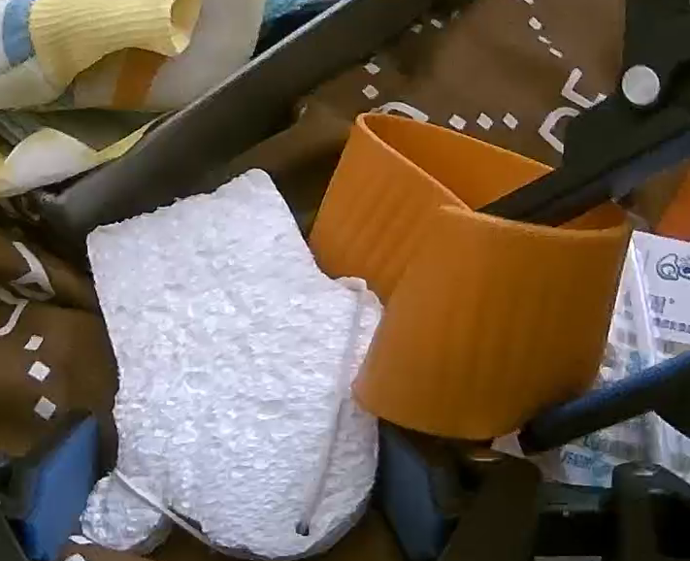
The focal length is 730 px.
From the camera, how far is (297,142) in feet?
0.662

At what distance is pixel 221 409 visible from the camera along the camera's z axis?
13.9 cm

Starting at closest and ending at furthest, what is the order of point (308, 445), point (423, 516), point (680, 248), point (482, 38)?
point (423, 516) < point (308, 445) < point (680, 248) < point (482, 38)

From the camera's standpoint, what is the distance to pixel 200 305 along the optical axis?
157 mm

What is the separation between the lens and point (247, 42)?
204 millimetres

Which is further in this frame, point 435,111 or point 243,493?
point 435,111

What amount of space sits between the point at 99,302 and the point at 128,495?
51mm

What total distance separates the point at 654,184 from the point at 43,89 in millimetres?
179

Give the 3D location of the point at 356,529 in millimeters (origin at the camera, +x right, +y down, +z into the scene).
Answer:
(3, 46, 131)

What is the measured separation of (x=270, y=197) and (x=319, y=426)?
6.6 centimetres

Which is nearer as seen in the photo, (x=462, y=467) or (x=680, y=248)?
(x=462, y=467)

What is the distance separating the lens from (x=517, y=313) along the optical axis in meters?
0.113

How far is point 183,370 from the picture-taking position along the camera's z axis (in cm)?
14.5

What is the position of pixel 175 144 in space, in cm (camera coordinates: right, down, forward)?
(-4.5, -3.7, 18.9)

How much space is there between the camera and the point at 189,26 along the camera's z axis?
186 mm

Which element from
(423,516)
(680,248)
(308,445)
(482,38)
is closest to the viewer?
(423,516)

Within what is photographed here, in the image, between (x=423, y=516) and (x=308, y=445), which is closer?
(x=423, y=516)

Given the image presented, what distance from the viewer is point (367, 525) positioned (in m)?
0.132

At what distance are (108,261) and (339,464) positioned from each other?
79 millimetres

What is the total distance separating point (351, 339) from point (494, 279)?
0.141ft

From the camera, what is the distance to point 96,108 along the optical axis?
0.601 ft

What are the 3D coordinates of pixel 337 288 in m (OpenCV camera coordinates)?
(-0.002, 0.002, 0.154)

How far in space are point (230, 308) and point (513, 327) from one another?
66 mm
